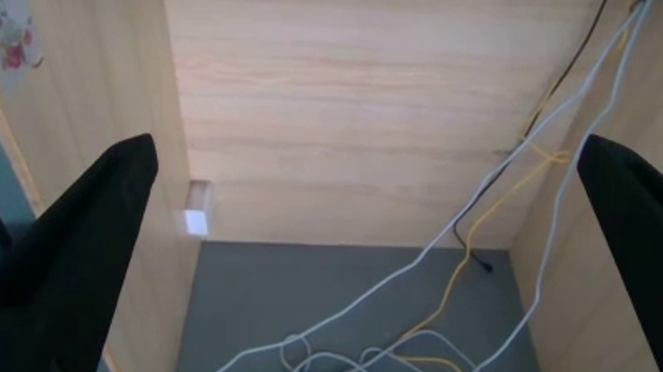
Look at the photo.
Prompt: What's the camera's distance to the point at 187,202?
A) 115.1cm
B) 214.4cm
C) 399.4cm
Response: A)

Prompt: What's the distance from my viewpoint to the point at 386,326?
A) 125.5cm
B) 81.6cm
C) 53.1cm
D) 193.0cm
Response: A)

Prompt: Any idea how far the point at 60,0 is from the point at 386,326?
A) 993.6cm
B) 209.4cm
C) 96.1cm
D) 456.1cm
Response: C)

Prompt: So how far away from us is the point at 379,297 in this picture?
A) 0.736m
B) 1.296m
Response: B)

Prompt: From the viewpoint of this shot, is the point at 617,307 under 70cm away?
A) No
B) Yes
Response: A)

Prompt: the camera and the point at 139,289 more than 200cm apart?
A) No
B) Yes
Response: A)

